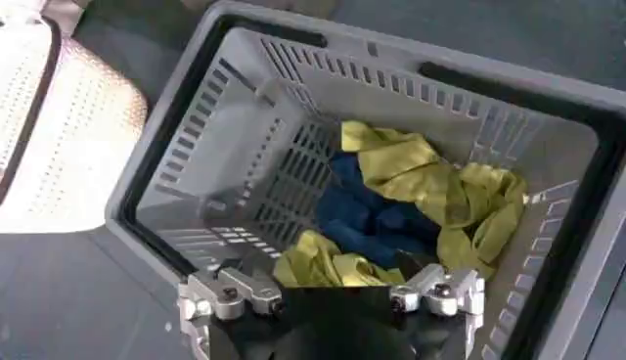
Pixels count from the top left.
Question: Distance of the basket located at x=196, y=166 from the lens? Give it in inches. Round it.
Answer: Close to 17in.

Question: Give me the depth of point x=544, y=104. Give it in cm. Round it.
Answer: Close to 24cm.

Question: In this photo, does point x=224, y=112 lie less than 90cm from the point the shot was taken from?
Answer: yes

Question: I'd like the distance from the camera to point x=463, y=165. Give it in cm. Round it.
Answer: Approximately 39cm.

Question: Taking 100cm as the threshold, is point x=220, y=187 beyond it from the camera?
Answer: no

